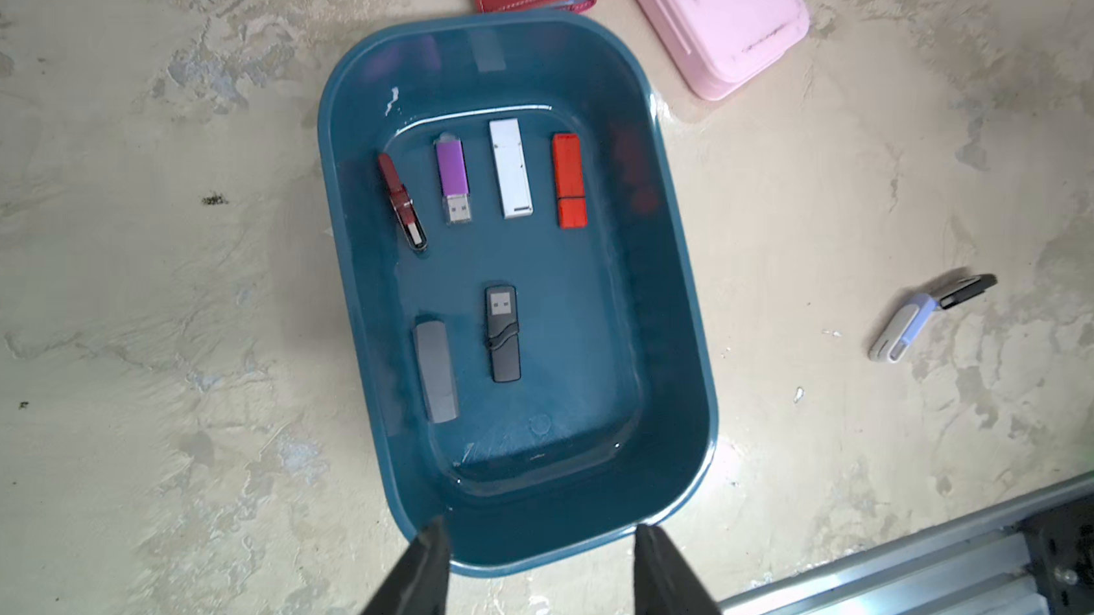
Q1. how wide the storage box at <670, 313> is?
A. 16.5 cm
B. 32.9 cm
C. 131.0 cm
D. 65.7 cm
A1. A. 16.5 cm

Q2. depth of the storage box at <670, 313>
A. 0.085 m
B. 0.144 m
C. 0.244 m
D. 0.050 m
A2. C. 0.244 m

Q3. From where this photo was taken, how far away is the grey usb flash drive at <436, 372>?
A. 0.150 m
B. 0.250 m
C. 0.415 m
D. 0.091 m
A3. B. 0.250 m

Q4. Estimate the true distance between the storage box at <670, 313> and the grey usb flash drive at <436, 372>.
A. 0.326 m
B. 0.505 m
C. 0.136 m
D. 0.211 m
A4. C. 0.136 m

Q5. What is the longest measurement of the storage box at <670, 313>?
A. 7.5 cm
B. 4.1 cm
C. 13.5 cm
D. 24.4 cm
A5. D. 24.4 cm

